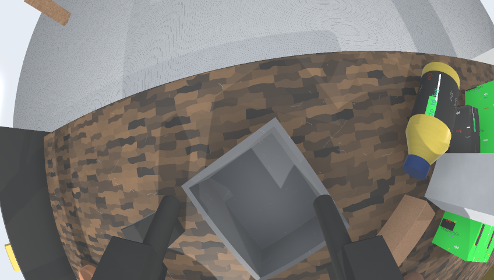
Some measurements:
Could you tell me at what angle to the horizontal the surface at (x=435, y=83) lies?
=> about 55 degrees
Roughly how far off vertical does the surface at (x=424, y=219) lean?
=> about 90 degrees
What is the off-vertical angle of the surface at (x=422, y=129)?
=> about 24 degrees
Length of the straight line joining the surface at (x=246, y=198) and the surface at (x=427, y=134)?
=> about 18.9 centimetres
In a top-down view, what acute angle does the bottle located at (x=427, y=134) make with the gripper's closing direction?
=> about 56 degrees
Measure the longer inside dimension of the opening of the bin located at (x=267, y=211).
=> about 9.1 centimetres
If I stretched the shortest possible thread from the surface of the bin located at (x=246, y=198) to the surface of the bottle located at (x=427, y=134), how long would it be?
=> about 8.6 centimetres
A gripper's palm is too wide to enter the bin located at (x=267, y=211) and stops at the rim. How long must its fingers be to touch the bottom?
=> about 4.8 centimetres
